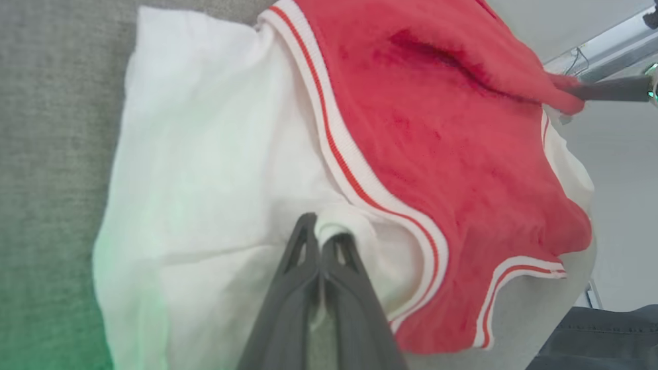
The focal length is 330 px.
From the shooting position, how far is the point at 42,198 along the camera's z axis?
77mm

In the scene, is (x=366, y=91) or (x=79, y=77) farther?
(x=366, y=91)

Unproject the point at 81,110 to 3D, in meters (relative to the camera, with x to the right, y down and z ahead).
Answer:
(-0.067, -0.020, 0.085)

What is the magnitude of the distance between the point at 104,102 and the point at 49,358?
0.065 meters

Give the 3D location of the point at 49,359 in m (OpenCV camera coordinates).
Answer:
(-0.066, 0.041, 0.075)

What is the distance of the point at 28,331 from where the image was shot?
0.072m

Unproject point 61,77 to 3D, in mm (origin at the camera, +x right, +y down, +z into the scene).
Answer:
(-72, -29, 83)

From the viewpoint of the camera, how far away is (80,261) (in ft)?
0.265

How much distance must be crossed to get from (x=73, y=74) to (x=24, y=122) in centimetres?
1.8

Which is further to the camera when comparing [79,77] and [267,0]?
[267,0]

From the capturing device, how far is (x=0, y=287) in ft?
0.229

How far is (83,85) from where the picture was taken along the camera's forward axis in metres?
0.086

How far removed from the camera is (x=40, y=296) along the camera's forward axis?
7.4 cm

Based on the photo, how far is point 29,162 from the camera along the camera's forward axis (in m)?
0.076

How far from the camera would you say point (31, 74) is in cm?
7.9

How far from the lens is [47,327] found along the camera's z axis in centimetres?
7.5

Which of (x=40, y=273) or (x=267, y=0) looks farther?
(x=267, y=0)

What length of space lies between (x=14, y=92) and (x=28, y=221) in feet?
0.108
